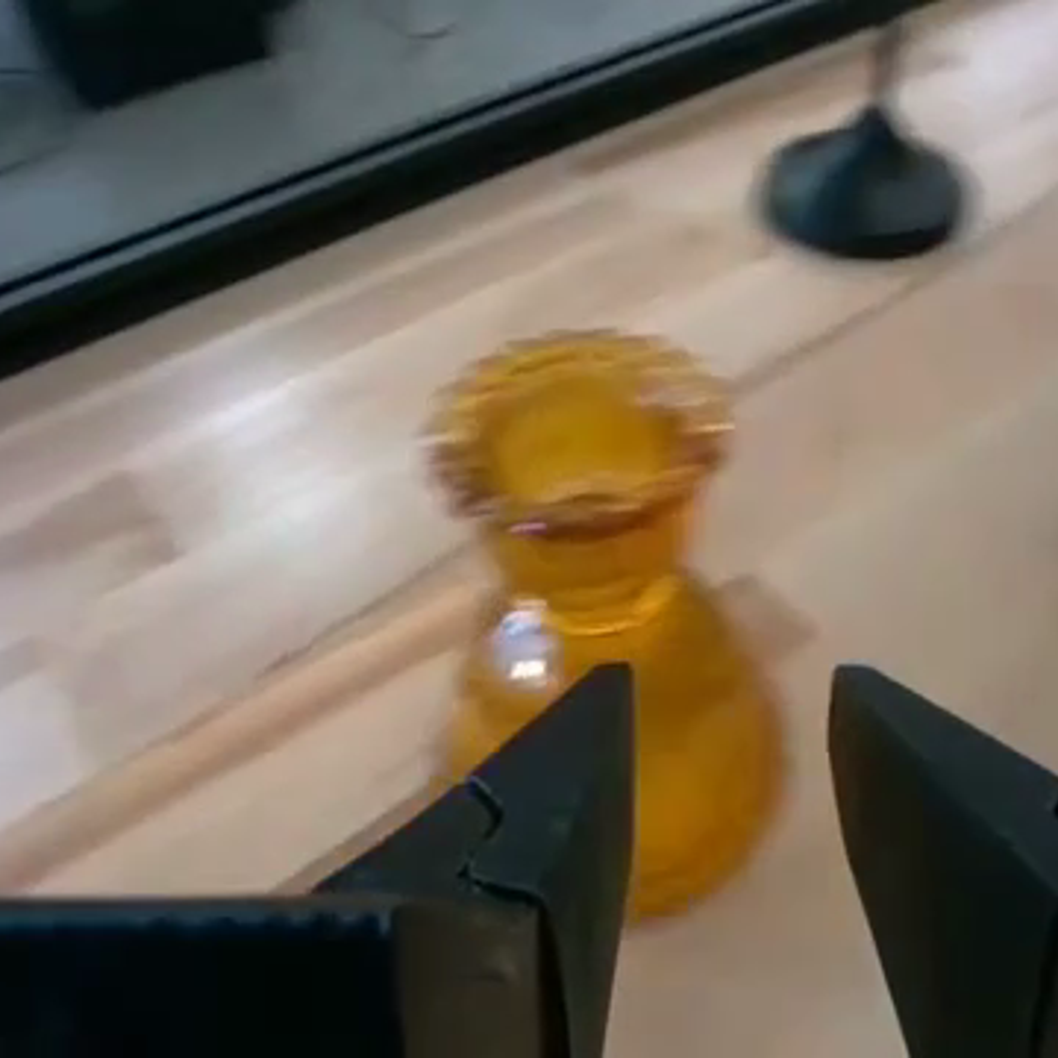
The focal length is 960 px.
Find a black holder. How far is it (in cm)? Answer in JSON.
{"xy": [865, 195], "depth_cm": 31.2}
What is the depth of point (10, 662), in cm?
23.4
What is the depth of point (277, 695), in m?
0.223
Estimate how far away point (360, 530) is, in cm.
25.3
